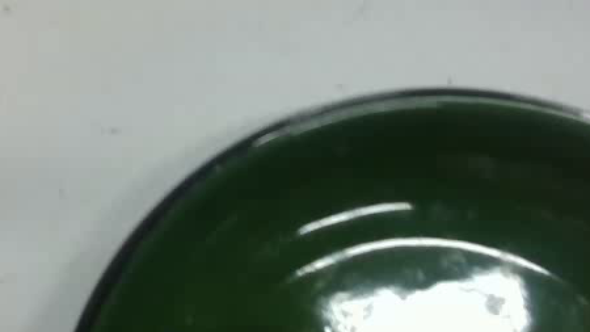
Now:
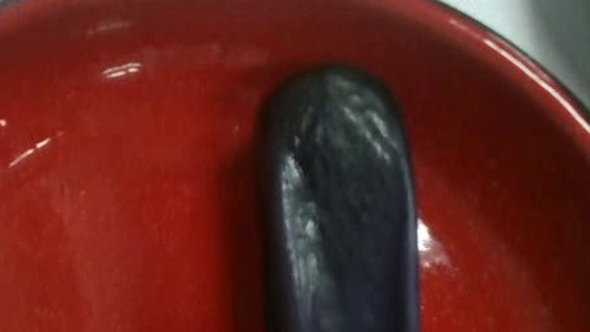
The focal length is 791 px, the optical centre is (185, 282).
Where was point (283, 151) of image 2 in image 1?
out of view
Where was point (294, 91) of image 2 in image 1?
out of view
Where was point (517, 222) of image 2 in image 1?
out of view
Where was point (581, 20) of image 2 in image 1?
out of view
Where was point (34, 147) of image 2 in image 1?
out of view
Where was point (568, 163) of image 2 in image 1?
out of view
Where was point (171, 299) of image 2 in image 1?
out of view
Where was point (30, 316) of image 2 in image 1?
out of view
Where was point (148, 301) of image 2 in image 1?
out of view
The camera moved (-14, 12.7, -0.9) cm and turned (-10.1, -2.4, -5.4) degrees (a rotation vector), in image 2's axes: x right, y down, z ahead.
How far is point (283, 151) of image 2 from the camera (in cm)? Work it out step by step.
In image 1: out of view, so can't triangulate
Estimated depth ≈ 20.1 cm
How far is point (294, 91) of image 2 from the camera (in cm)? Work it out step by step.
In image 1: out of view, so can't triangulate
Estimated depth ≈ 20.4 cm
